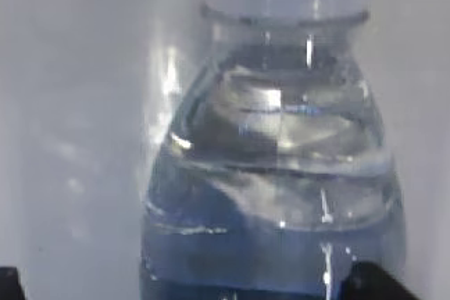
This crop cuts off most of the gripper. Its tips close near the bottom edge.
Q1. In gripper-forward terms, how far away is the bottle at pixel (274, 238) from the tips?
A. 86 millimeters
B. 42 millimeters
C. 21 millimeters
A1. C

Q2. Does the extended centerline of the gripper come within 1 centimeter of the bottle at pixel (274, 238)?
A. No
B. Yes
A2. A

